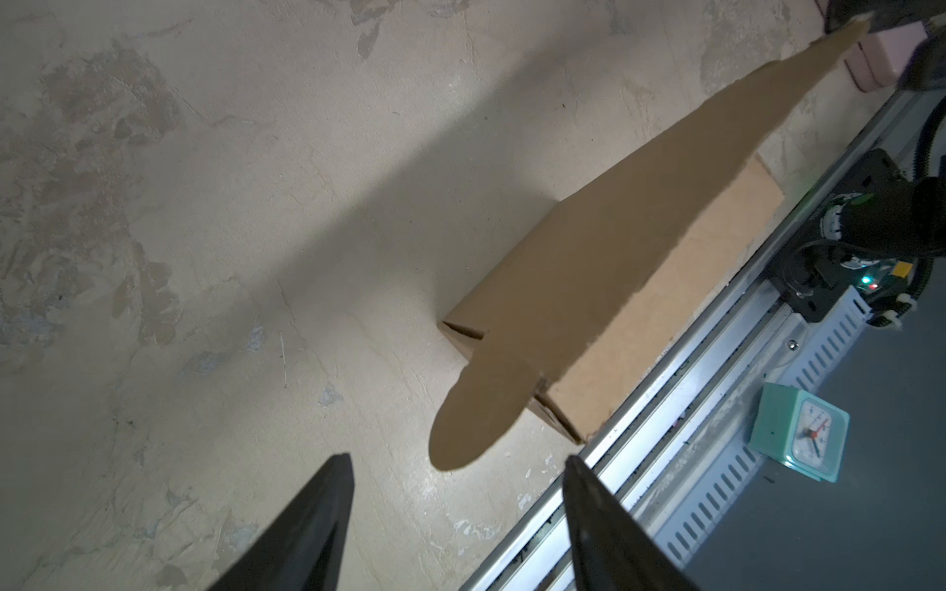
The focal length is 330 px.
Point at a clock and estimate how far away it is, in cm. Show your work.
Location: (799, 429)
Edges: (791, 467), (810, 393)
Span in pixels = √((810 − 791)² + (467 − 393)²) = 76 px
Actual span ≈ 6.2 cm
Distance from the camera = focal length × actual span ÷ span in pixels = 330 × 6.2 ÷ 76 = 26.9 cm
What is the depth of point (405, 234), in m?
0.278
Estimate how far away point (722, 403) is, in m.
0.310
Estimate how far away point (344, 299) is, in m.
0.267
